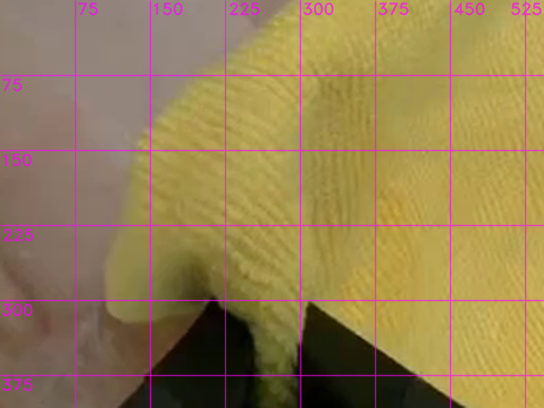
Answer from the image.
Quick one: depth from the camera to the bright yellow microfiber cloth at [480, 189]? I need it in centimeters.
About 15.5 centimetres
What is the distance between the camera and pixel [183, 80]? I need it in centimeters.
About 15.8 centimetres
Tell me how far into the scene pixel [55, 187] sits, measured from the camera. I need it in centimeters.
About 14.7 centimetres
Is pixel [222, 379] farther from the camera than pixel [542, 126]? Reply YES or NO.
NO
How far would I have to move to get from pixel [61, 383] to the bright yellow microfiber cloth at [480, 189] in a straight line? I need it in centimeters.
About 10.0 centimetres
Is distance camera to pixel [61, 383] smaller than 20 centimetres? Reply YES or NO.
YES
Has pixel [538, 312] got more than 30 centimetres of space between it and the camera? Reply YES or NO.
NO
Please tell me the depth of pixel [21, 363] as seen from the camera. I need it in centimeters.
About 13.9 centimetres
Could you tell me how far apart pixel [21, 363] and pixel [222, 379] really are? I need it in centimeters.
About 8.3 centimetres
